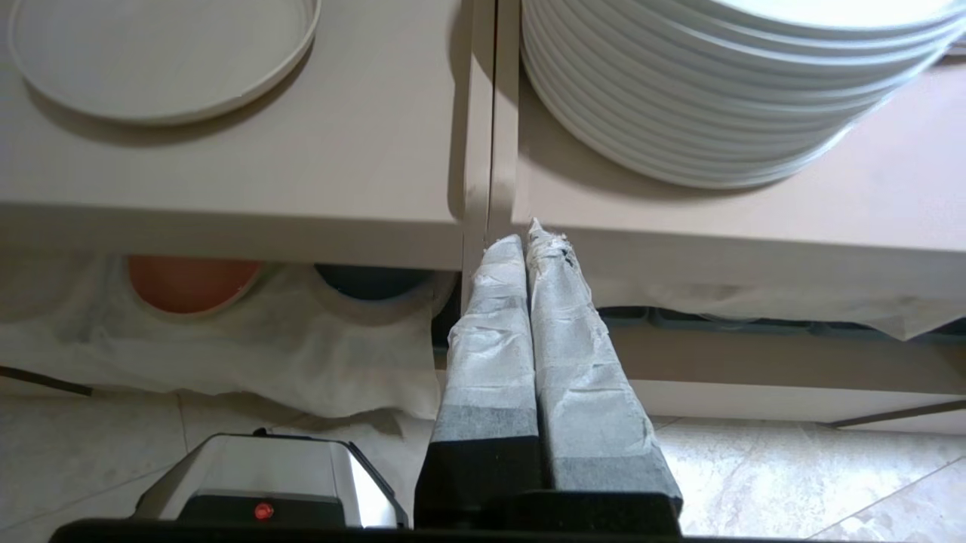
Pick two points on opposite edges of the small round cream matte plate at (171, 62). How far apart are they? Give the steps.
Physical span ≈ 17.8 cm
Edge pixels: (14, 62), (297, 62)
Span in pixels = 297 − 14 = 283 px
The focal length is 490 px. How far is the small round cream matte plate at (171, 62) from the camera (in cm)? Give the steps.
Depth = focal length × physical span ÷ span in pixels = 490 × 17.8 ÷ 283 = 30.8 cm
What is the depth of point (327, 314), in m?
0.706
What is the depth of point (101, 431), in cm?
103.6
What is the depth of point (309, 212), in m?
0.292
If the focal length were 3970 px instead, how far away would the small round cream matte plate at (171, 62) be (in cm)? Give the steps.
Depth = focal length × physical span ÷ span in pixels = 3970 × 17.8 ÷ 283 = 249.7 cm
